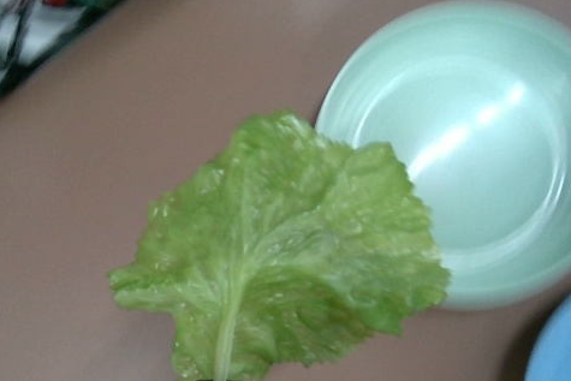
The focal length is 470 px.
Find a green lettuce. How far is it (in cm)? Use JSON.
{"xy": [293, 250], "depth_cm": 14.9}
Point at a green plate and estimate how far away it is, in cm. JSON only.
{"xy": [499, 111], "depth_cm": 32.0}
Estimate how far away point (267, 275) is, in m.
0.148
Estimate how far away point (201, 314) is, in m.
0.151
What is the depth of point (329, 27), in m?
0.345
